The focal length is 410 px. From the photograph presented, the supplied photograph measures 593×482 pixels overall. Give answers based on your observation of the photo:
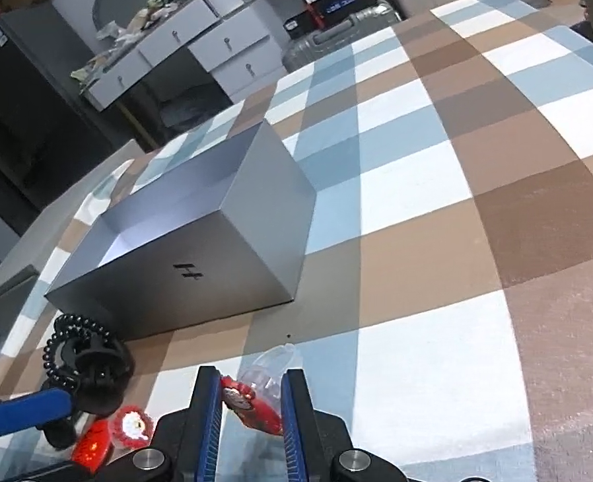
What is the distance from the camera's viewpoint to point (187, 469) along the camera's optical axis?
70 mm

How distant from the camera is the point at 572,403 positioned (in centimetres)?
9.9

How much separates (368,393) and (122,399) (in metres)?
0.16

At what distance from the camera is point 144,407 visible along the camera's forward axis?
0.21 meters

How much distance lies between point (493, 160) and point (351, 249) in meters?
0.09

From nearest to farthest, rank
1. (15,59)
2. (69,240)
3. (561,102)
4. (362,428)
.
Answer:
1. (362,428)
2. (561,102)
3. (69,240)
4. (15,59)

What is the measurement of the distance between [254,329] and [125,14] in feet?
7.48

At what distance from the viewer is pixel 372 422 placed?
0.443 ft

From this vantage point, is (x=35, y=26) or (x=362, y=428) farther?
(x=35, y=26)

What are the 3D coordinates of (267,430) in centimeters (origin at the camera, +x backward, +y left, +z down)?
(-12.3, 0.9, 6.2)

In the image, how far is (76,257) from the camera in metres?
0.29

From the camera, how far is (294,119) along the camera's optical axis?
426 millimetres

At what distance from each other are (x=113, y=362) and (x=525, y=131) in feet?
0.90

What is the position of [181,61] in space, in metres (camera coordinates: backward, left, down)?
(-2.036, 0.605, -1.008)

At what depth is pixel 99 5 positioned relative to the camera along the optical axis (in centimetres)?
181.2

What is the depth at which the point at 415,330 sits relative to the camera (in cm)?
15.5

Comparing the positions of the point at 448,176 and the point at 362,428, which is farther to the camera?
the point at 448,176

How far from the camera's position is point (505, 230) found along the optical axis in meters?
0.17

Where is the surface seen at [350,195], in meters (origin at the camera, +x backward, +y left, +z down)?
(-0.254, -0.034, -0.029)

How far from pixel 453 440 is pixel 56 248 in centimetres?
59.2

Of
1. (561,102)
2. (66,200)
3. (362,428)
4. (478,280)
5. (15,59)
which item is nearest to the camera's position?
(362,428)

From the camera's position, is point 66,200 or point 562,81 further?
point 66,200

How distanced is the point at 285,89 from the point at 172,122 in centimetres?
165.2
